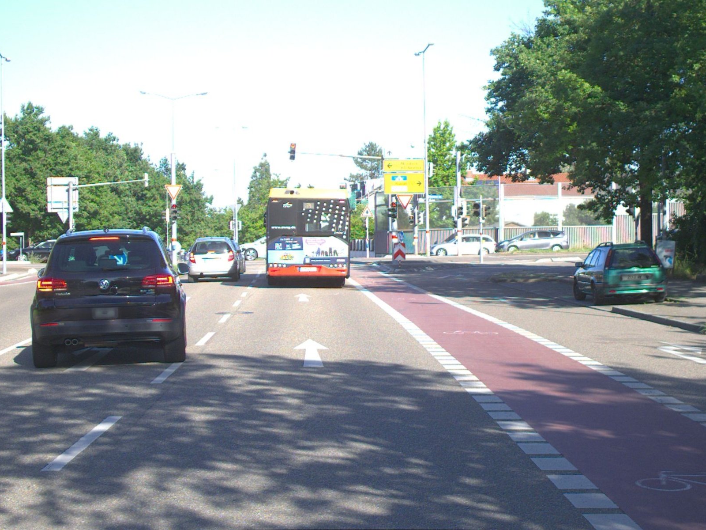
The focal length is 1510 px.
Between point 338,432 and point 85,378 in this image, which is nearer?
point 338,432

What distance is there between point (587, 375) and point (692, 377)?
1.19m

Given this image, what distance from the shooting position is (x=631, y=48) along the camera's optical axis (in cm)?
3879

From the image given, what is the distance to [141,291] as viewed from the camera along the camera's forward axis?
57.1 feet

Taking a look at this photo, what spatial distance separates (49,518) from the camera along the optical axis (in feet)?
27.5

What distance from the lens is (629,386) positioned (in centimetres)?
1609

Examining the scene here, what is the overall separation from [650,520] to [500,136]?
48865mm

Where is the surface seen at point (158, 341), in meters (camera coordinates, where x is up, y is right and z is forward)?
(-0.88, -2.25, 17.50)

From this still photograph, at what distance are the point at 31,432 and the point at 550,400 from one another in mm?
5088

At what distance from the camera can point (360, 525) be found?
8.30 metres

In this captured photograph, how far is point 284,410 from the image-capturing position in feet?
44.5

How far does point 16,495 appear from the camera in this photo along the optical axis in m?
9.10

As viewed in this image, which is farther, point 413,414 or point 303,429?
point 413,414

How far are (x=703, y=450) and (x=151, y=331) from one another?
26.0ft

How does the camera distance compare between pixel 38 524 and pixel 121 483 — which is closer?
pixel 38 524

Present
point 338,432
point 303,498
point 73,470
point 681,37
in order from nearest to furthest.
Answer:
1. point 303,498
2. point 73,470
3. point 338,432
4. point 681,37

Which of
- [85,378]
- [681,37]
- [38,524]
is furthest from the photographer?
[681,37]

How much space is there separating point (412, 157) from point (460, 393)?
58.8 metres

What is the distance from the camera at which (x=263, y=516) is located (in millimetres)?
8474

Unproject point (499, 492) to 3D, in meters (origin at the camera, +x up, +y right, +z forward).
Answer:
(-1.40, 0.91, 9.39)

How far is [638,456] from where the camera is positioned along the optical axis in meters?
10.9

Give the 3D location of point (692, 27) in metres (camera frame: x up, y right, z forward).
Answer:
(6.10, 8.77, 39.06)

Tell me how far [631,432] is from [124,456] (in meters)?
4.15
